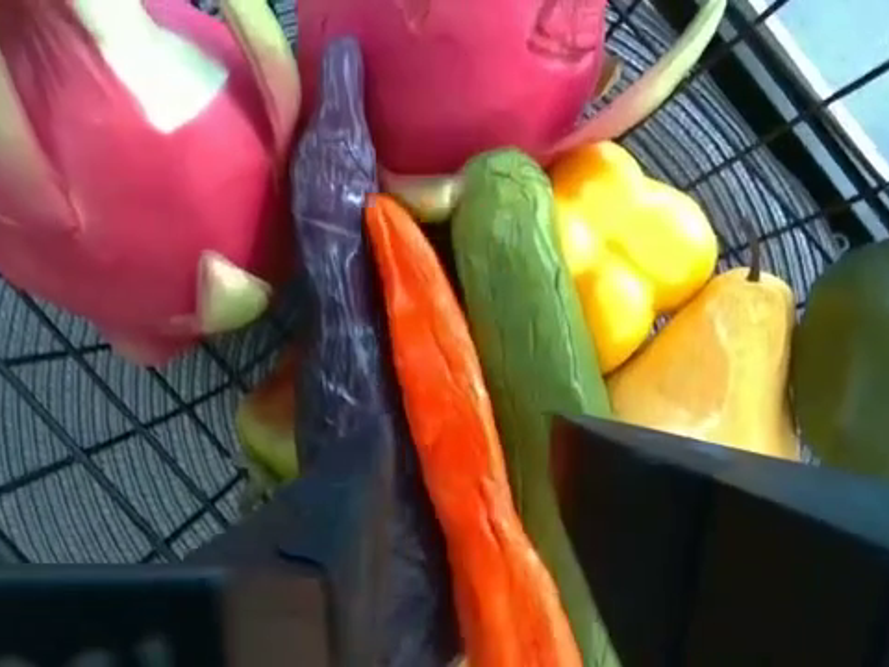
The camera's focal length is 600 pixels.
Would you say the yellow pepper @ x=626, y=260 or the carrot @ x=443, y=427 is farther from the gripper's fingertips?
The yellow pepper.
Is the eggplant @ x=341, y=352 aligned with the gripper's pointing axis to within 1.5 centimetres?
No.
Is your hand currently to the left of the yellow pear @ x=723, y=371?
Yes.
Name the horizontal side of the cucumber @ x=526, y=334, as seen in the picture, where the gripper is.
Left.
